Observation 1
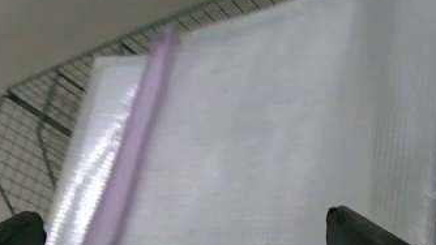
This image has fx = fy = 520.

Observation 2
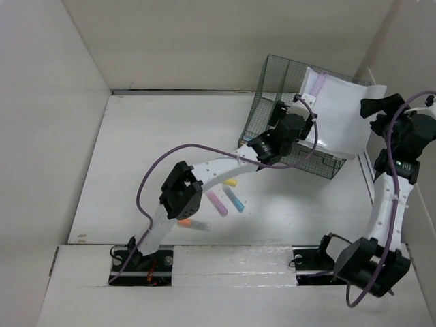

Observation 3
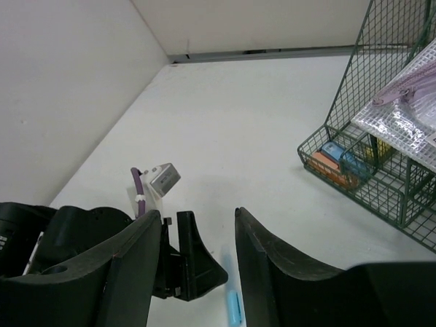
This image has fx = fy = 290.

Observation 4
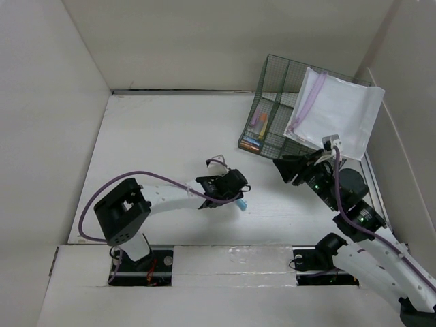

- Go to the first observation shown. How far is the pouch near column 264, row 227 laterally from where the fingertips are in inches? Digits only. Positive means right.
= 1.5
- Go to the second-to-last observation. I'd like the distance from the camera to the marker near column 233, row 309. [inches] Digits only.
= 15.2
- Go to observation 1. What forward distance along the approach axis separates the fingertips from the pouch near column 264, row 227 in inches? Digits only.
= 2.4
